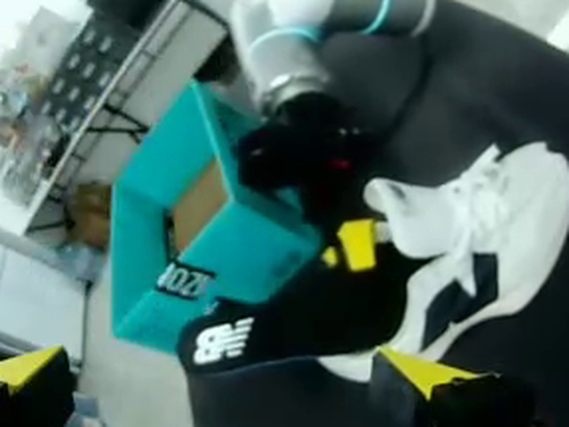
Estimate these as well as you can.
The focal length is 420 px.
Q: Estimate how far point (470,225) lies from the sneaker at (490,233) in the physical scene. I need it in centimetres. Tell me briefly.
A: Straight line: 2.4 cm.
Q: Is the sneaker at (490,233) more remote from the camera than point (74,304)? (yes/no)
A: no
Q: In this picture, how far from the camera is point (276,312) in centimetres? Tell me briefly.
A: The depth is 34.4 cm.
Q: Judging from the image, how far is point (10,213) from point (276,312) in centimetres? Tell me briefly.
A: Close to 350.6 cm.
